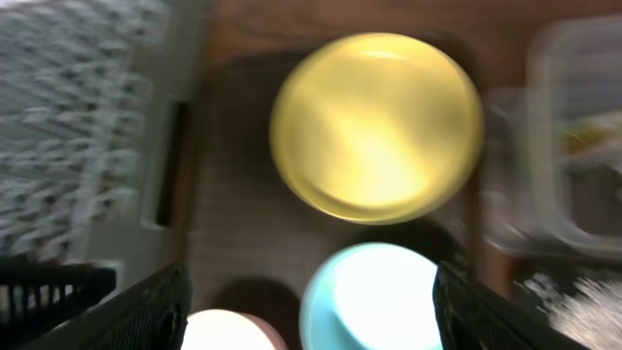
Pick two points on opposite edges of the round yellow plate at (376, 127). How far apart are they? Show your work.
True span ≈ 18.6 cm
Opposite edges: (358, 222), (395, 35)
Span in pixels = √((395 − 358)² + (222 − 35)²) = 191 px
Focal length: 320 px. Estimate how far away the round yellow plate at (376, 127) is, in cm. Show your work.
Distance from the camera = focal length × true span ÷ span in pixels = 320 × 18.6 ÷ 191 = 31.2 cm
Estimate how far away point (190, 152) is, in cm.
36.8
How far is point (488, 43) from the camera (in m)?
0.299
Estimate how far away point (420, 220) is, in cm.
28.0
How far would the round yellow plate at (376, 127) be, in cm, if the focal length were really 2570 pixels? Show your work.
Distance from the camera = focal length × true span ÷ span in pixels = 2570 × 18.6 ÷ 191 = 250.3 cm
